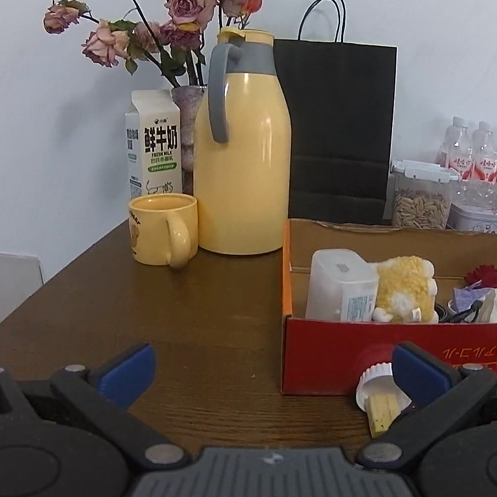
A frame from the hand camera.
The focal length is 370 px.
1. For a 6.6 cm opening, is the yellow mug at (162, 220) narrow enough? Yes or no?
no
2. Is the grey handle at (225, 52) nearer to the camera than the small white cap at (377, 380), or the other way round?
Should be the small white cap.
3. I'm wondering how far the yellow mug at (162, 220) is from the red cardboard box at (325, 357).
About 287 mm, straight-line.
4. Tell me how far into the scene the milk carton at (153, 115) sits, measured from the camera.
About 532 mm from the camera.
